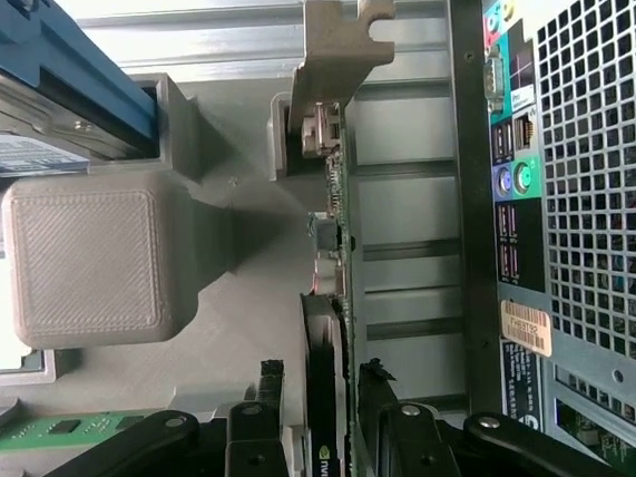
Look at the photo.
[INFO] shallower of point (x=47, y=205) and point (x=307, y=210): Point (x=47, y=205).
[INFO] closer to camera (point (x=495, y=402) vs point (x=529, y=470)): Point (x=529, y=470).
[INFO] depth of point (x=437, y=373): 222 millimeters.
